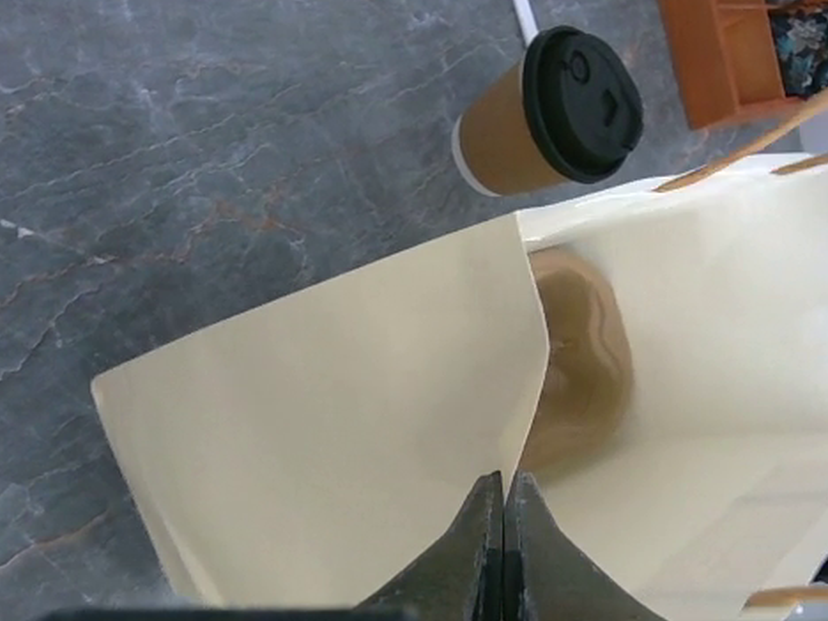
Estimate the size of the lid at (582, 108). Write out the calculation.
Real span ~ 8.5 cm
Endpoints: (545, 33), (614, 172)
Span in pixels = sqrt((614 - 545)**2 + (172 - 33)**2) = 155 px
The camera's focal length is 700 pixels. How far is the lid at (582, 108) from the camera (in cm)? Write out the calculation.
Depth = focal length * real span / span in pixels = 700 * 8.5 / 155 = 38.4 cm
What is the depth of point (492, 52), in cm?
48.5
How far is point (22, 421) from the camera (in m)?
0.31
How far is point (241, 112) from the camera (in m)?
0.37
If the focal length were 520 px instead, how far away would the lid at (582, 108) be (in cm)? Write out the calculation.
Depth = focal length * real span / span in pixels = 520 * 8.5 / 155 = 28.5 cm
